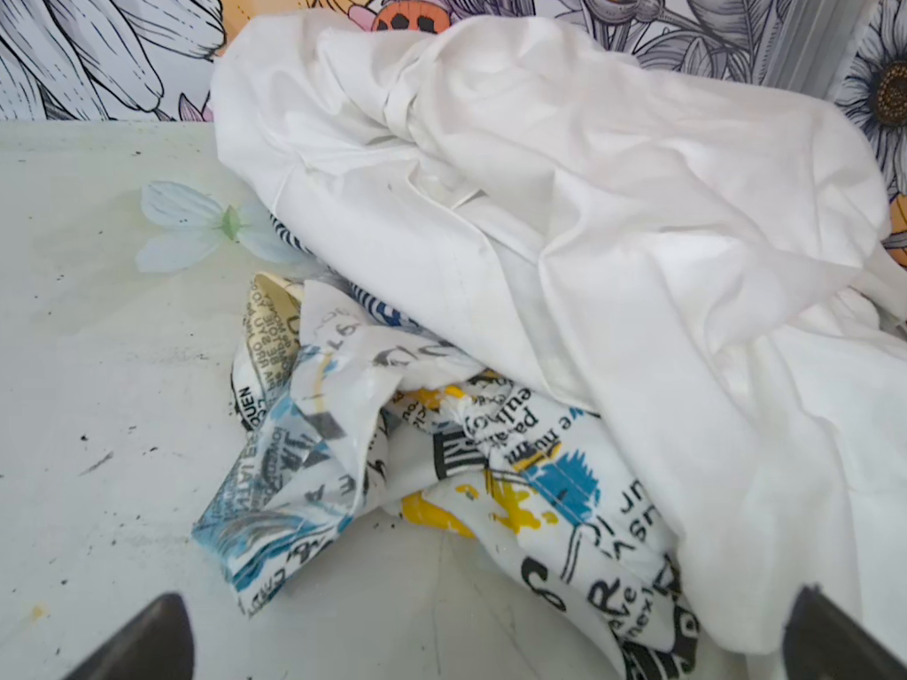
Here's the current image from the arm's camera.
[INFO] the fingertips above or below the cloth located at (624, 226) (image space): Below
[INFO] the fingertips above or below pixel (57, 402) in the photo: Below
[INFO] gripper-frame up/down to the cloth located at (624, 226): 2 centimeters up
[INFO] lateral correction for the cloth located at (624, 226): Right
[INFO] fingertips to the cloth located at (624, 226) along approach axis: 11 centimeters
